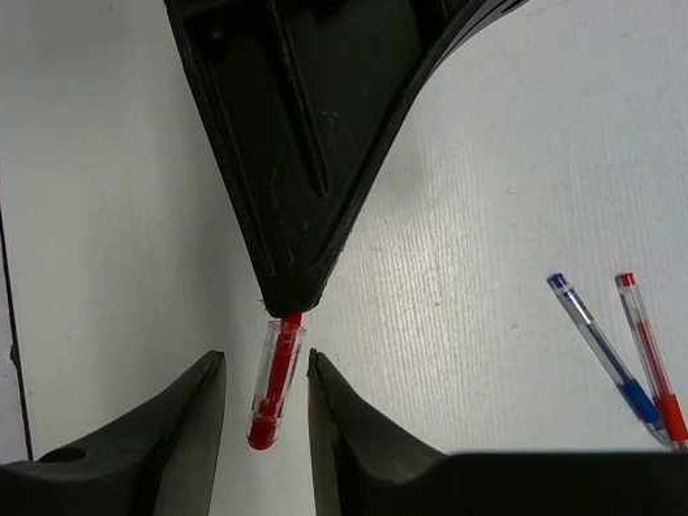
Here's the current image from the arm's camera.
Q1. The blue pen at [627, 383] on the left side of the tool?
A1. no

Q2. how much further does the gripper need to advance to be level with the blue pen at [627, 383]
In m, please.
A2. 0.090 m.

